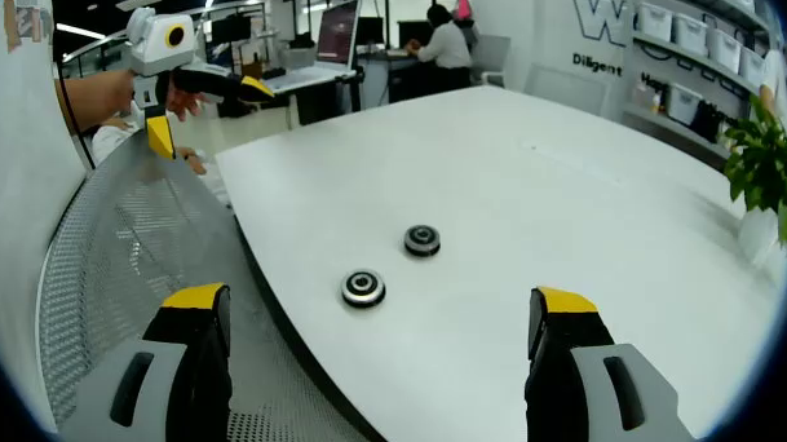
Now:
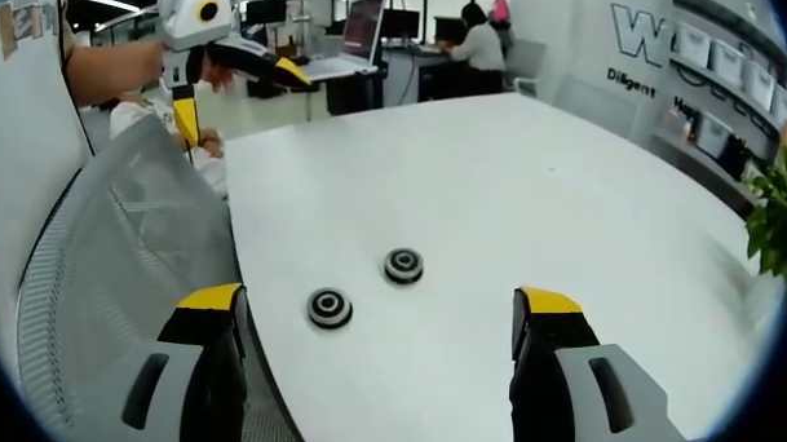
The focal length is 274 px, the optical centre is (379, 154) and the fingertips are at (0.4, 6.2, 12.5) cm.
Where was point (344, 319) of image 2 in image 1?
[379, 297]
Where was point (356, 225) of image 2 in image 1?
[366, 212]
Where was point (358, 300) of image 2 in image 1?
[387, 277]
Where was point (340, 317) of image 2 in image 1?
[375, 295]
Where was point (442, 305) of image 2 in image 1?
[465, 272]
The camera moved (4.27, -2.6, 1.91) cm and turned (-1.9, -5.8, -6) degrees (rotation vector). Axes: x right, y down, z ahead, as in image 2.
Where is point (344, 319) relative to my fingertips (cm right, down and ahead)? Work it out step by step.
In image 1: (379, 297)
Lens distortion: too large to triangulate
Depth by eye ≈ 22.2 cm
Right of the camera ≈ -3.3 cm
Down from the camera ≈ 15.5 cm
Offset = (right, down, depth) - fingertips = (-3.3, 15.5, 22.2) - (0.4, 6.2, 12.5) = (-3.7, 9.3, 9.7) cm
Would closing now pinch that exact spot? no
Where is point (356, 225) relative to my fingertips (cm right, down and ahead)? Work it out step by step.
In image 1: (366, 212)
Lens distortion: small
Corrected for the turn = (366, 212) rotated by (1.9, 5.8, 6) degrees = (388, 202)
Shift in x = 388 - 356 = 32 px
Pixels from centre = 388 - 379 = 9 px
Depth = (focal length * move right - pixels from centre * move ahead) / shift = (274 * 4.27 - 9 * 1.91) / 32 = (1169.98 - 17.19) / 32 = 1152.79 / 32 = 36.0 cm
Right of the camera ≈ -3.2 cm
Down from the camera ≈ 9.6 cm
Offset = (right, down, depth) - fingertips = (-3.2, 9.6, 36.0) - (0.4, 6.2, 12.5) = (-3.6, 3.4, 23.5) cm
Would closing now pinch that exact spot? no
